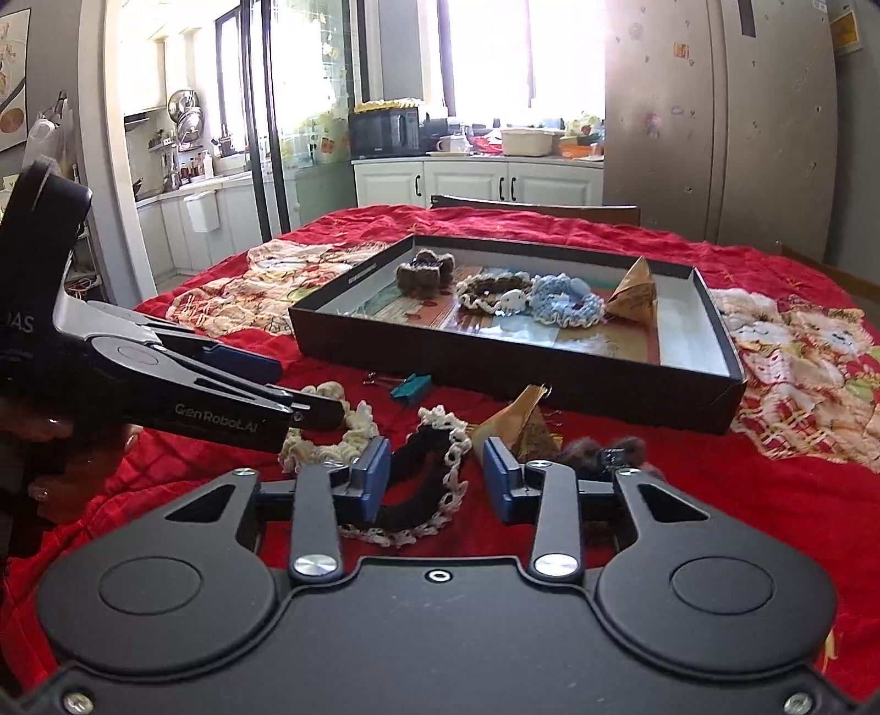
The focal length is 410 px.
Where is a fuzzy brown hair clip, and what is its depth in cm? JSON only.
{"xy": [429, 271], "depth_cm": 37.1}
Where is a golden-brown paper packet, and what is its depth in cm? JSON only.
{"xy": [633, 298], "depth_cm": 30.6}
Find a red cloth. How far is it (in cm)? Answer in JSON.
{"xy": [704, 467], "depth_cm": 18.5}
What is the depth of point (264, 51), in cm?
144.2
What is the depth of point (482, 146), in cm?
191.5
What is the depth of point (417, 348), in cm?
26.7
